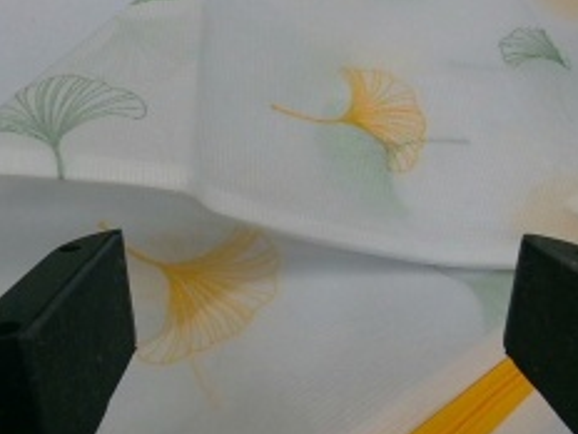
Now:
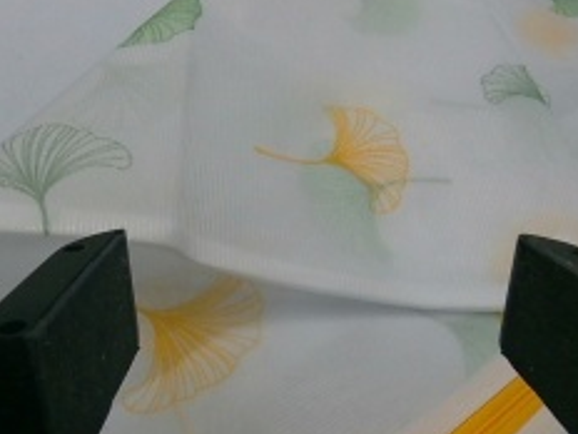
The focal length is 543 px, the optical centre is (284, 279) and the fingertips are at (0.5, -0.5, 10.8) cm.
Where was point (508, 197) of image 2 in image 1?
[528, 158]
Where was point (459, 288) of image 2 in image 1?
[478, 246]
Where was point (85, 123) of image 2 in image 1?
[100, 74]
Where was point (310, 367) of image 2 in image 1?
[325, 321]
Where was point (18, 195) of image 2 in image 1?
[33, 142]
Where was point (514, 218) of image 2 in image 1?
[534, 178]
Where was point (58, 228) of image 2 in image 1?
[72, 173]
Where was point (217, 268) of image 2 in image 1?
[233, 218]
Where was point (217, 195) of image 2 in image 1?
[232, 152]
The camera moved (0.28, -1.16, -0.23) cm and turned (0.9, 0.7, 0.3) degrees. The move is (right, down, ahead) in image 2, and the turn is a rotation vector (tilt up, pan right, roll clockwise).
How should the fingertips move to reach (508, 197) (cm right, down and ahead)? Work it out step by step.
Same point in image 1: (528, 158)
Lens distortion: small
Without the rotation = (528, 158) rotated by (-0.9, -0.7, -0.3) degrees = (519, 166)
Disparity in y = 166 - 197 = -31 px
Pixels from centre = 166 - 279 = -113 px
Depth = (focal length * move down - pixels from centre * move ahead) / disparity = (543 * (-1.16) - (-113) * (-0.23)) / (-31) = (-629.88 - 25.99) / (-31) = -655.87 / (-31) = 21.2 cm
Right of the camera = (x - centre x) * depth / focal length = (508 - 284) * 21.2 / 543 = 8.7 cm
Down from the camera = (y - centre y) * depth / focal length = (197 - 279) * 21.2 / 543 = -3.2 cm
From the fingertips = (right, down, depth) - fingertips = (8.7, -3.2, 21.2) - (0.5, -0.5, 10.8) = (8.2, -2.7, 10.4) cm
Would closing now pinch that exact spot? no
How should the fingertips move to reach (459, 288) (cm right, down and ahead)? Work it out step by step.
Same point in image 1: (478, 246)
Lens distortion: small
Without the rotation = (478, 246) rotated by (-0.9, -0.7, -0.3) degrees = (470, 254)
Disparity in y = 254 - 288 = -34 px
Pixels from centre = 254 - 279 = -25 px
Depth = (focal length * move down - pixels from centre * move ahead) / disparity = (543 * (-1.16) - (-25) * (-0.23)) / (-34) = (-629.88 - 5.75) / (-34) = -635.63 / (-34) = 18.7 cm
Right of the camera = (x - centre x) * depth / focal length = (459 - 284) * 18.7 / 543 = 6.0 cm
Down from the camera = (y - centre y) * depth / focal length = (288 - 279) * 18.7 / 543 = 0.3 cm
From the fingertips = (right, down, depth) - fingertips = (6.0, 0.3, 18.7) - (0.5, -0.5, 10.8) = (5.5, 0.8, 7.9) cm
Would closing now pinch that exact spot? no
